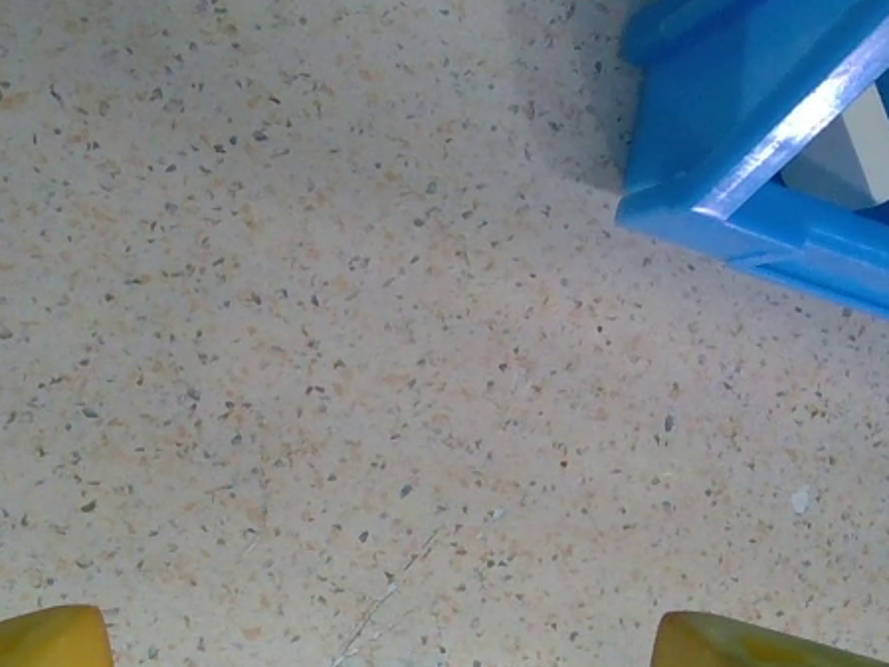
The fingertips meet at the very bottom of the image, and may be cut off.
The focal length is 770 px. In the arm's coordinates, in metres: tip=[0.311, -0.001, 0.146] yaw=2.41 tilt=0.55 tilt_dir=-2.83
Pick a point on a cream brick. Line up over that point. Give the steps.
Cream brick: pixel (876, 147)
Spot straight below the gripper: (241, 487)
Gap right in the image ~ 0.190 m
Gap up in the image ~ 0.104 m
Image right, in the arm's axes = (cos(yaw), sin(yaw)) = (cos(2.41), sin(2.41)) = (-0.744, 0.668)
Image up, in the arm's axes = (-sin(yaw), cos(yaw)) = (-0.668, -0.744)
Move = gap right * image right + gap up * image up = 0.190 * (-0.744, 0.668) + 0.104 * (-0.668, -0.744) = (-0.211, 0.050) m
New position = tip + move = (0.311, -0.001) + (-0.211, 0.050) = (0.100, 0.049) m
Distance to move = sqrt((-0.211)**2 + 0.050**2) = 0.217 m
Lined up to begin with (within 0.02 m)? 0.217 >= 0.02, so no
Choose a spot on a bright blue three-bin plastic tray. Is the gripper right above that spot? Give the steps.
Bright blue three-bin plastic tray: pixel (767, 194)
Spot straight below the gripper: (241, 487)
Gap right in the image ~ 0.128 m
Gap up in the image ~ 0.080 m
Image right, in the arm's axes = (cos(yaw), sin(yaw)) = (cos(2.41), sin(2.41)) = (-0.744, 0.668)
Image up, in the arm's axes = (-sin(yaw), cos(yaw)) = (-0.668, -0.744)
Move = gap right * image right + gap up * image up = 0.128 * (-0.744, 0.668) + 0.080 * (-0.668, -0.744) = (-0.149, 0.026) m
New position = tip + move = (0.311, -0.001) + (-0.149, 0.026) = (0.162, 0.025) m
Distance to move = sqrt((-0.149)**2 + 0.026**2) = 0.151 m
Lined up (within 0.02 m)? 0.151 >= 0.02, so no
